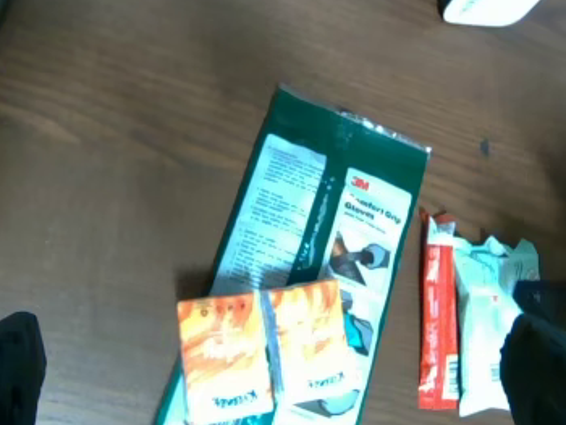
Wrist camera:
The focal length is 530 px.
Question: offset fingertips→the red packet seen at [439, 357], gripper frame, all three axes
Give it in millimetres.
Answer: Right by 129mm, down by 239mm, forward by 220mm

